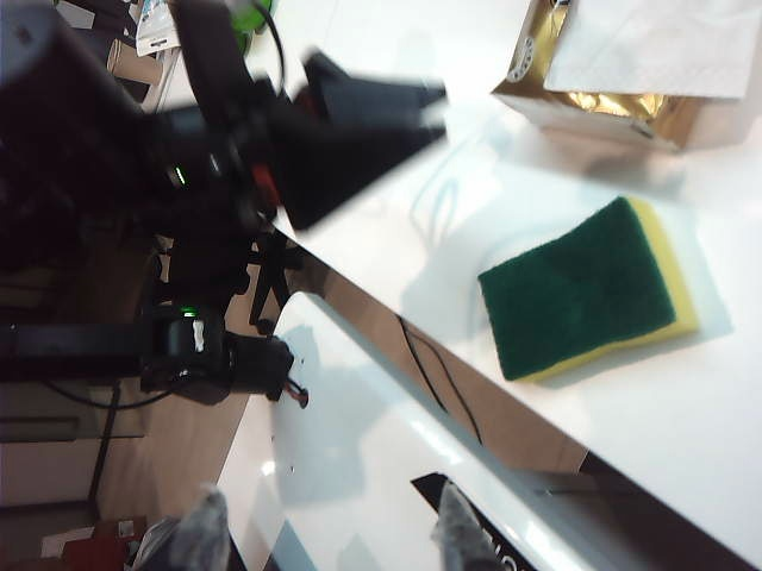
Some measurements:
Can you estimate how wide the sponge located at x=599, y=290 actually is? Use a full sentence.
The sponge located at x=599, y=290 is approximately 6.7cm in width.
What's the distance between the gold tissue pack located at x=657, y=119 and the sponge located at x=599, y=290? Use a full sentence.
Going straight from the gold tissue pack located at x=657, y=119 to the sponge located at x=599, y=290 covers 8.6cm.
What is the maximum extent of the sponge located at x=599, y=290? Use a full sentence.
The estimate for the length of the sponge located at x=599, y=290 is 10.3cm.
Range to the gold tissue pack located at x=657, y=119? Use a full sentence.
The estimated depth of the gold tissue pack located at x=657, y=119 from the camera is 25.2cm.
